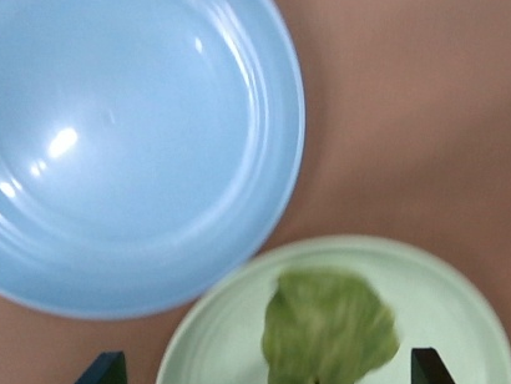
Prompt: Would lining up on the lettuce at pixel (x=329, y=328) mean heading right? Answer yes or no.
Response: Yes

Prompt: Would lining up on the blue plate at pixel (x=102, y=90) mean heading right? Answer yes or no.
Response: No

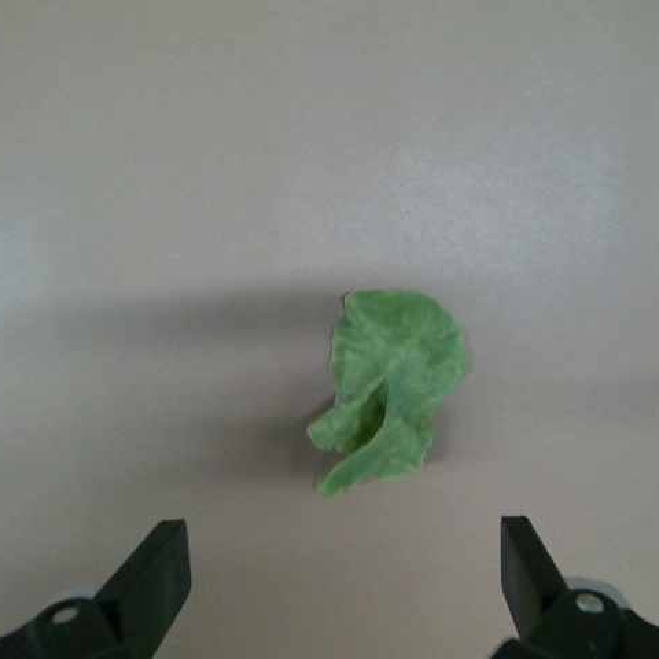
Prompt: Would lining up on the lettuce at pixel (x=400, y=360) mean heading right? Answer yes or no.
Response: Yes

